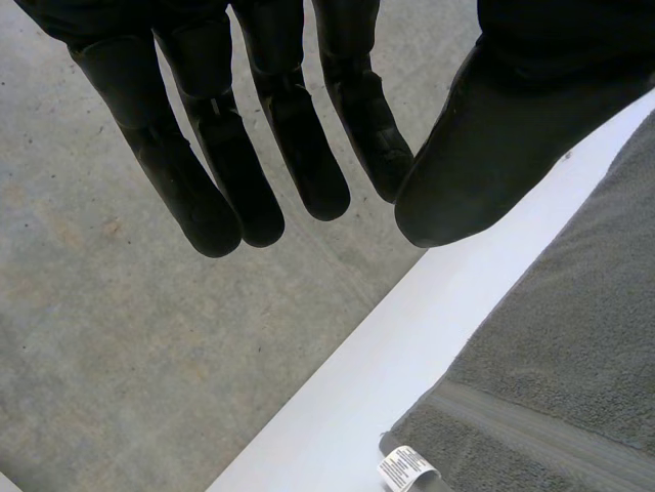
Depth of point (417, 24) minus depth of point (507, 368)?
[1] 0.526 m
[2] 0.262 m
-> 1
Depth of point (267, 467) minus depth of point (544, 412)?
[1] 0.245 m
[2] 1.152 m
[3] 0.531 m
-> 1
How far from the camera would you say point (236, 336) is?
[1] 1.957 m
[2] 1.151 m
[3] 0.677 m
[4] 0.398 m
-> 3
Is point (50, 453) in excess of 0.4 m from the lens?
[1] No
[2] Yes
-> 2
Point (222, 402): less than 2 m from camera?
[1] No
[2] Yes
-> 2
